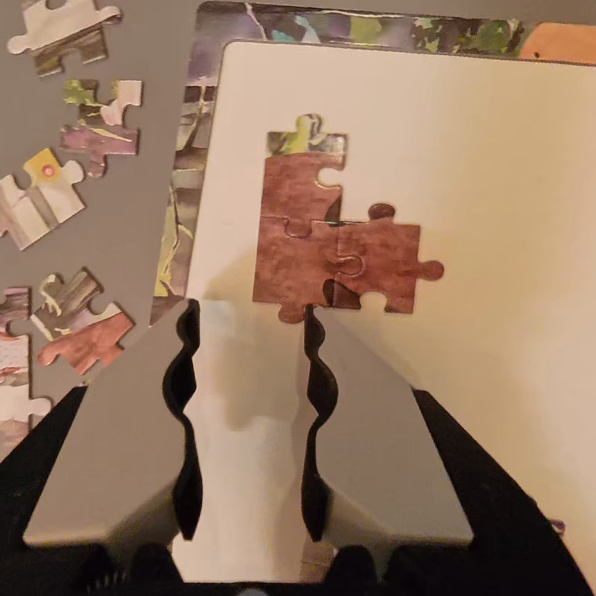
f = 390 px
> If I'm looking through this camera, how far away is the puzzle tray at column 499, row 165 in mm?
Looks like 166 millimetres.
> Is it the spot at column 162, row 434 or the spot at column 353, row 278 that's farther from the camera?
The spot at column 353, row 278, I'd say.
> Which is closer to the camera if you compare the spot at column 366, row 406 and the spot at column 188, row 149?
Looks like the spot at column 366, row 406.
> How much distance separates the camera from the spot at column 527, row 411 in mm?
It's 152 millimetres away.
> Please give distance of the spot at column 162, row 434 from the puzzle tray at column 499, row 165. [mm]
Somewhere around 157 millimetres.
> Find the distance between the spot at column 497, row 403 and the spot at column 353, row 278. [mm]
Just about 72 millimetres.
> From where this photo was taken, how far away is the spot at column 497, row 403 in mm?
153 millimetres from the camera.
